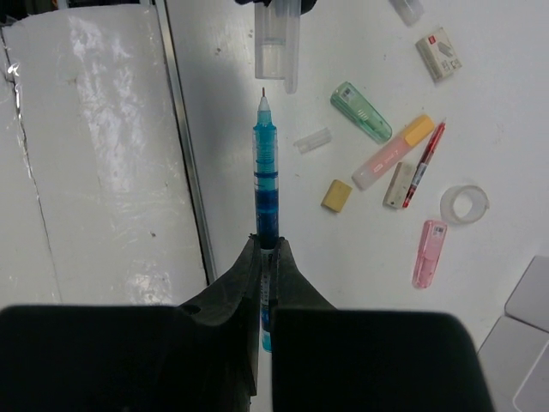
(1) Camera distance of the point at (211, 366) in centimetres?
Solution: 5.3 centimeters
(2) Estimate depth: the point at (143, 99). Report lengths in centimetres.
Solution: 34.6 centimeters
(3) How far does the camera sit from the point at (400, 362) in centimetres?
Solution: 3.1 centimeters
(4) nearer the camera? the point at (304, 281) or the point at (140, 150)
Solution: the point at (304, 281)
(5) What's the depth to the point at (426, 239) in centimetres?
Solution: 41.0 centimeters
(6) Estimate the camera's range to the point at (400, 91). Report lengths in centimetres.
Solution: 40.4 centimeters
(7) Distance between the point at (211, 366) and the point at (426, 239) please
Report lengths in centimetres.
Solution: 40.4 centimeters
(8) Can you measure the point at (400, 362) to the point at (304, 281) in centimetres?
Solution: 6.6 centimeters
